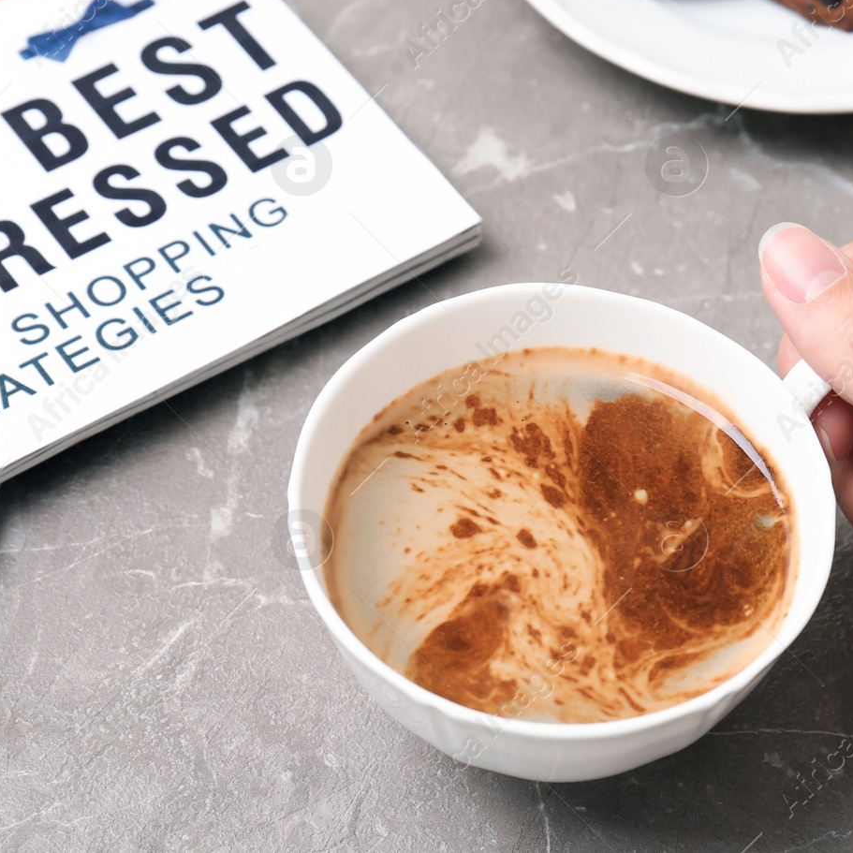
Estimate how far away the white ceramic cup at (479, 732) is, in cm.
40.5
